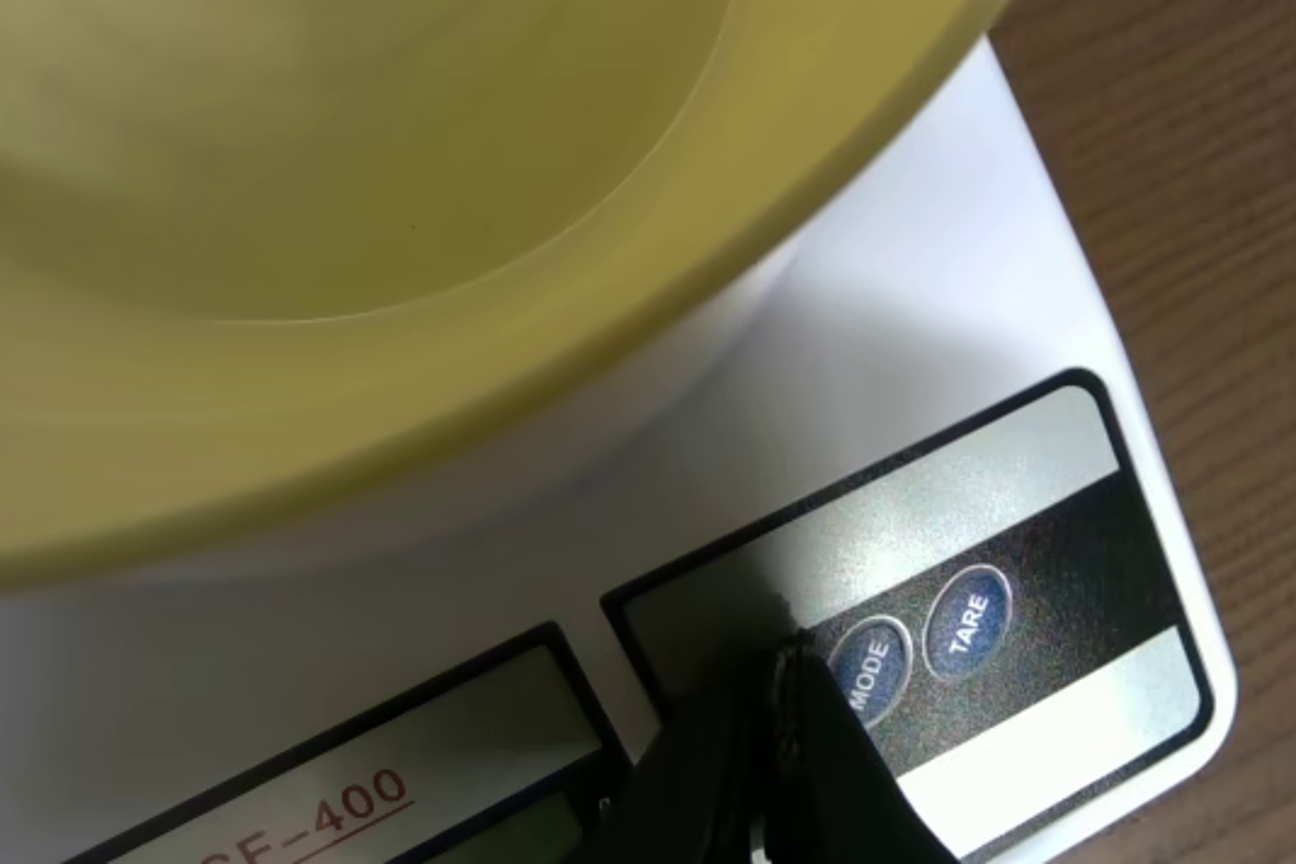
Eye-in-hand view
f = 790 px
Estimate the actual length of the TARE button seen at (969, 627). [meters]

0.015 m.

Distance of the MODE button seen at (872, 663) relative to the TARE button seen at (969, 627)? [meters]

0.013 m.

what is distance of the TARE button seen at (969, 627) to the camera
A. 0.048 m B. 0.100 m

B

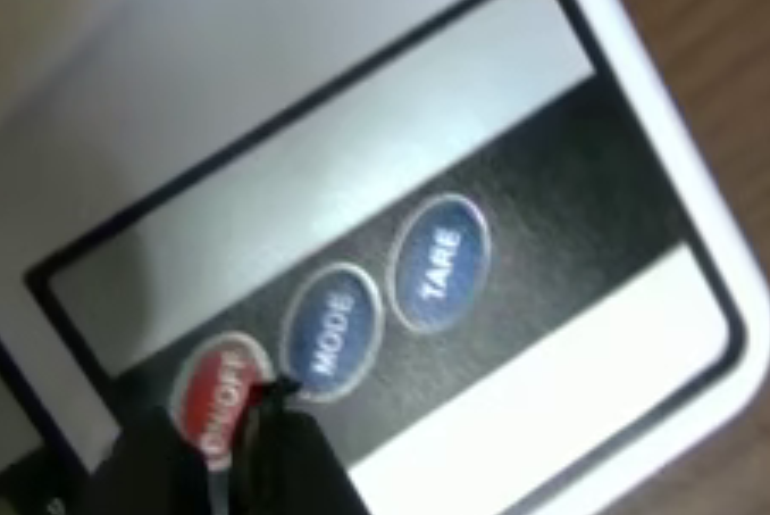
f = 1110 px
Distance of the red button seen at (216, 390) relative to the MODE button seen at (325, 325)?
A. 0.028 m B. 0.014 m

B

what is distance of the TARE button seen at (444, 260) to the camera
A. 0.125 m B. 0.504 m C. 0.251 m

A

